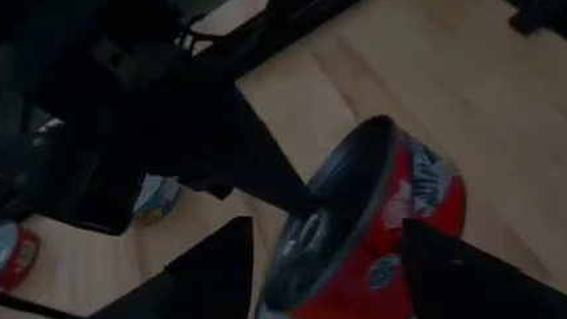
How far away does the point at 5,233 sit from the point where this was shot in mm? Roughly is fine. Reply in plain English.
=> I'd say 546 millimeters.
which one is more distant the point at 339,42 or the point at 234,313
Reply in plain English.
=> The point at 339,42 is the farther one.
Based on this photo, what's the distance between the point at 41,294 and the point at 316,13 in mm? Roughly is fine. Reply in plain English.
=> approx 475 millimeters
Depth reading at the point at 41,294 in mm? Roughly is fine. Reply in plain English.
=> I'd estimate 502 millimeters.
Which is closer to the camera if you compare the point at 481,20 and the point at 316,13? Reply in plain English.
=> The point at 481,20, by the look of it.
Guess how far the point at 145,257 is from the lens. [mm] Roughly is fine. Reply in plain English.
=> Close to 461 millimeters.
